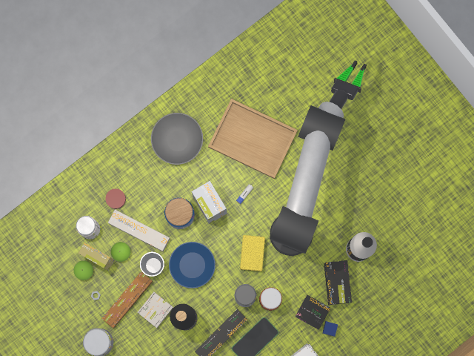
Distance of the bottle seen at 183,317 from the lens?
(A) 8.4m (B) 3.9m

B

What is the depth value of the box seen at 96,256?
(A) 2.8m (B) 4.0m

B

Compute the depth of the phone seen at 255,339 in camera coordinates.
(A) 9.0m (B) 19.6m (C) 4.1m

C

